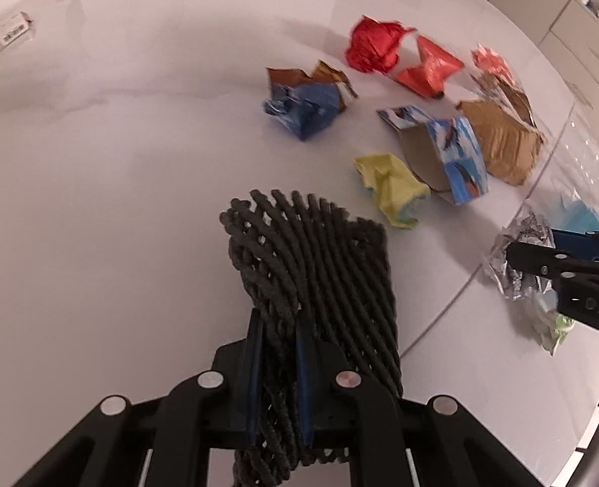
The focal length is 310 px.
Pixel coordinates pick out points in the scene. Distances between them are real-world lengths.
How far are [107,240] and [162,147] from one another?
75mm

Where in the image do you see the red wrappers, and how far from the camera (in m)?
[375,46], 0.211 m

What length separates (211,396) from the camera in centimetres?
6.8

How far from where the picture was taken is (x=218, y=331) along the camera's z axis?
0.530 ft

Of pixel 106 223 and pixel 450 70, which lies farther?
pixel 450 70

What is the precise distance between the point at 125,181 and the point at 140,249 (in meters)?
0.052

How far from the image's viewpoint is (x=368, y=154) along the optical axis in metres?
0.219

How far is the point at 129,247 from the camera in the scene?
168mm

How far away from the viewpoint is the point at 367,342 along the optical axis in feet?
0.407

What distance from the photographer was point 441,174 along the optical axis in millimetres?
193

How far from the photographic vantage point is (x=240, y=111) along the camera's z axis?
0.214 meters

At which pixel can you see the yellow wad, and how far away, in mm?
(389,186), 191 mm

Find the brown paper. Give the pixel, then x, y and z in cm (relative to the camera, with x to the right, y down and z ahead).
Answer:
[505, 141], at (16.9, -8.3, 20.3)

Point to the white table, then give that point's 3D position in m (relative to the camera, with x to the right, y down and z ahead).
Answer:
[55,221], at (-0.165, -0.016, 0.164)

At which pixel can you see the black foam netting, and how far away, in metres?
(318, 283), 0.125 metres

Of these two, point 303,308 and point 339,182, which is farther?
point 339,182

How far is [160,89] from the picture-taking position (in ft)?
0.698

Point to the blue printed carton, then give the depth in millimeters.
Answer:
(449, 156), 192 millimeters

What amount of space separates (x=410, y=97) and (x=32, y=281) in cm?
33.8

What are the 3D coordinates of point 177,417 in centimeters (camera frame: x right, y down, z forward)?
(-2.7, 3.9, 5.8)

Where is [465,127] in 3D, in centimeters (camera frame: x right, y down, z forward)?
(12.7, -8.8, 20.0)

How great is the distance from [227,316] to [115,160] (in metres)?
0.135

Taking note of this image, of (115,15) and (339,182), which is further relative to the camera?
(115,15)
